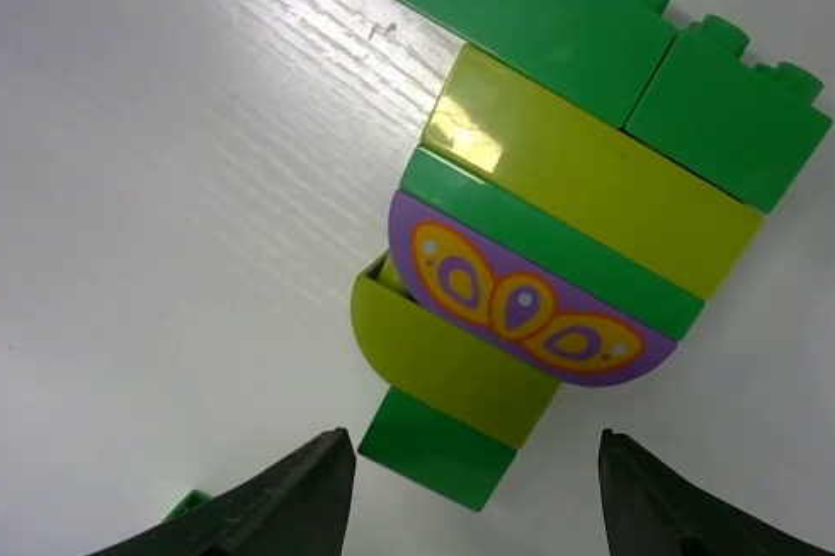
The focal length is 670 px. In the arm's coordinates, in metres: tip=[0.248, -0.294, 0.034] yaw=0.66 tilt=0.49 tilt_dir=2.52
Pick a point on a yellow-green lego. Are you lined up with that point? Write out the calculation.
Yellow-green lego: pixel (495, 121)
Where the gripper would land: (474, 450)
Error right in the image ~ 0.006 m
Error up in the image ~ 0.069 m
Image right, in the arm's axes = (cos(yaw), sin(yaw)) = (cos(0.66), sin(0.66)) = (0.790, 0.613)
Image up, in the arm's axes = (-sin(yaw), cos(yaw)) = (-0.613, 0.790)
Move = error right * image right + error up * image up = 0.006 * (0.790, 0.613) + 0.069 * (-0.613, 0.790) = (-0.038, 0.058) m
Target = tip + move = (0.248, -0.294) + (-0.038, 0.058) = (0.210, -0.236) m
Length of the move = sqrt((-0.038)**2 + 0.058**2) = 0.069 m
Lined up (within 0.02 m)? 0.069 >= 0.02, so no
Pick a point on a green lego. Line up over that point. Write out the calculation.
Green lego: pixel (733, 121)
Where the gripper would land: (474, 450)
Error right in the image ~ 0.048 m
Error up in the image ~ 0.069 m
Image right, in the arm's axes = (cos(yaw), sin(yaw)) = (cos(0.66), sin(0.66)) = (0.790, 0.613)
Image up, in the arm's axes = (-sin(yaw), cos(yaw)) = (-0.613, 0.790)
Move = error right * image right + error up * image up = 0.048 * (0.790, 0.613) + 0.069 * (-0.613, 0.790) = (-0.004, 0.084) m
Target = tip + move = (0.248, -0.294) + (-0.004, 0.084) = (0.244, -0.210) m
Length of the move = sqrt((-0.004)**2 + 0.084**2) = 0.084 m
Lined up before moving (within 0.02 m)? 0.084 >= 0.02, so no
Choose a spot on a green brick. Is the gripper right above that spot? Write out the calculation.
Green brick: pixel (461, 196)
Where the gripper would land: (474, 450)
Error right in the image ~ -0.001 m
Error up in the image ~ 0.056 m
Image right, in the arm's axes = (cos(yaw), sin(yaw)) = (cos(0.66), sin(0.66)) = (0.790, 0.613)
Image up, in the arm's axes = (-sin(yaw), cos(yaw)) = (-0.613, 0.790)
Move = error right * image right + error up * image up = -0.001 * (0.790, 0.613) + 0.056 * (-0.613, 0.790) = (-0.035, 0.044) m
Target = tip + move = (0.248, -0.294) + (-0.035, 0.044) = (0.213, -0.250) m
Length of the move = sqrt((-0.035)**2 + 0.044**2) = 0.056 m
Lined up (within 0.02 m)? 0.056 >= 0.02, so no
